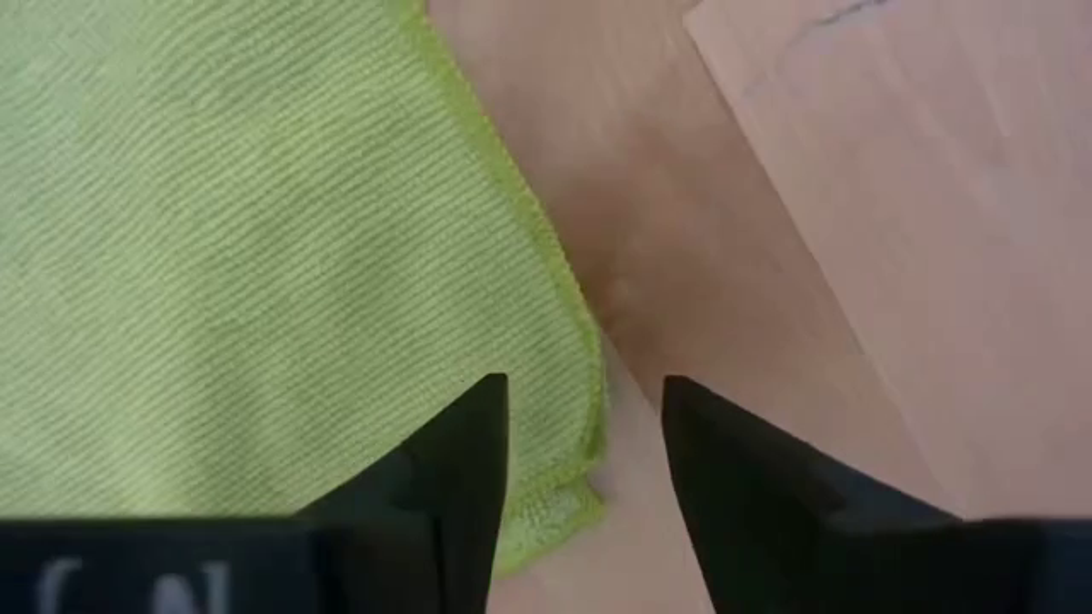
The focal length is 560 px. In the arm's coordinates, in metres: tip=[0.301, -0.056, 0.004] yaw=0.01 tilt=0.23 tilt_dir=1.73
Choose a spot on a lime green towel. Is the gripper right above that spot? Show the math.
Lime green towel: pixel (282, 263)
Spot straight below the gripper: (593, 389)
Error right in the image ≈ -0.063 m
Error up in the image ≈ 0.028 m
Image right, in the arm's axes = (cos(yaw), sin(yaw)) = (cos(0.01), sin(0.01)) = (1.000, 0.010)
Image up, in the arm's axes = (-sin(yaw), cos(yaw)) = (-0.010, 1.000)
Move = error right × image right + error up × image up = -0.063 × (1.000, 0.010) + 0.028 × (-0.010, 1.000) = (-0.063, 0.027) m
New position = tip + move = (0.301, -0.056) + (-0.063, 0.027) = (0.238, -0.029) m
Distance to move = √((-0.063)² + 0.027²) = 0.069 m
Lined up (within 0.02 m)? 0.069 ≥ 0.02, so no
